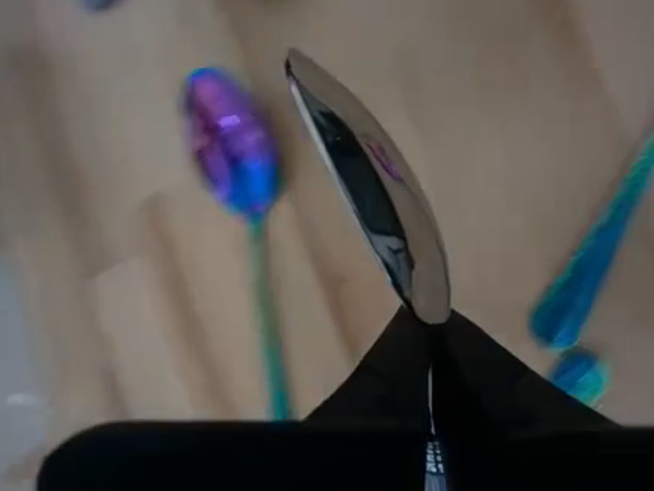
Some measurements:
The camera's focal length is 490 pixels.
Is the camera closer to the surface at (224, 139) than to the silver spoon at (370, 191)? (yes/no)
No
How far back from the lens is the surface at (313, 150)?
Approximately 22.6cm
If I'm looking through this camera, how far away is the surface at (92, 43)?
Approximately 27.6cm
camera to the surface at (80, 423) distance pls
Approximately 28.8cm
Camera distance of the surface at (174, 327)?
Approximately 26.0cm
